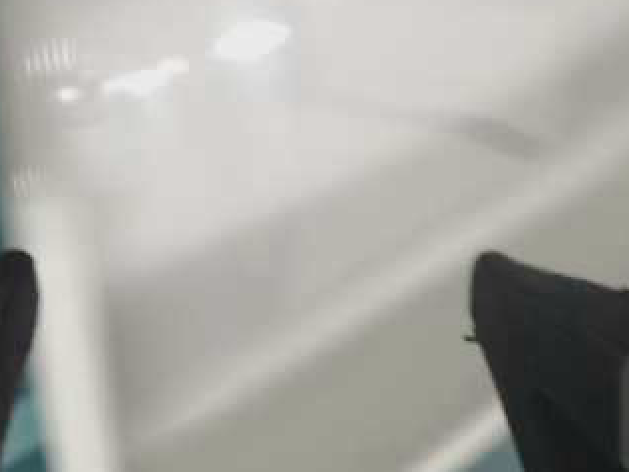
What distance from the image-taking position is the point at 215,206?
0.264m

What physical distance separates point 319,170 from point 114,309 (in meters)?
0.061

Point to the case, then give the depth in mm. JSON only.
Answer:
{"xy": [363, 52], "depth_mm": 283}

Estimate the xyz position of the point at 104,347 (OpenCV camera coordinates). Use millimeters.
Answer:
(-42, 22, 251)

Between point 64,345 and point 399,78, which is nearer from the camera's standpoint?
point 64,345

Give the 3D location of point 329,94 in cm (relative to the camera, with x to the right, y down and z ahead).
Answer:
(0.3, -3.1, 28.0)

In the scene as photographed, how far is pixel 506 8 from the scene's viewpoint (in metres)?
0.319

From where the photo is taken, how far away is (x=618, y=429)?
11.4 centimetres

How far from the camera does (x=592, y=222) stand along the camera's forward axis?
15.03 inches

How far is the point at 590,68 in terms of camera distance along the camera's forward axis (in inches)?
14.02

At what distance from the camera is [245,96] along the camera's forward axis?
261mm

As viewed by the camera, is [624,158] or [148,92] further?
[624,158]

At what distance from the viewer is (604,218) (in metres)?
0.386

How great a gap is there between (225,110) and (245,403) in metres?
0.071

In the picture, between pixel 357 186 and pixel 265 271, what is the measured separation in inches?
1.26

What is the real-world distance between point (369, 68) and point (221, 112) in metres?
0.045

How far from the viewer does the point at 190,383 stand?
0.900 ft
